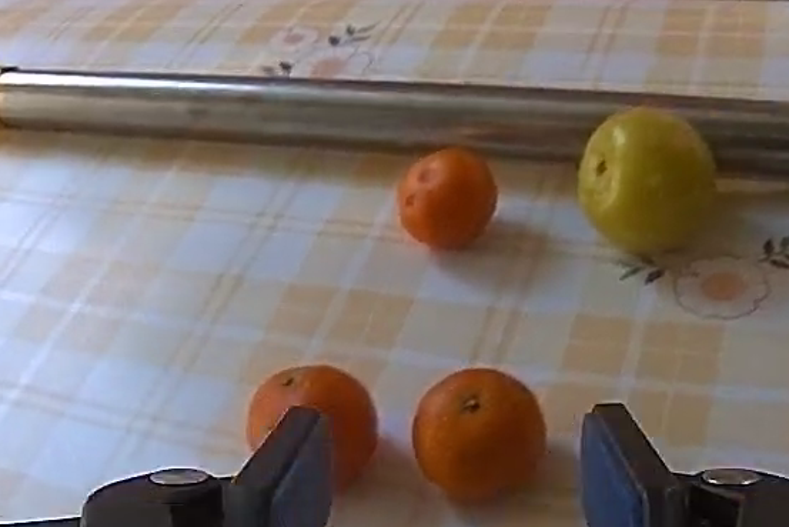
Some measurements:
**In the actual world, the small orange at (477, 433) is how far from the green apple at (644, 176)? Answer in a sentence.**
I'd say 0.106 m.

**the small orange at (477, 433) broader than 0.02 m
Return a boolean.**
true

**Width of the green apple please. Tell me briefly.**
Just about 0.045 m.

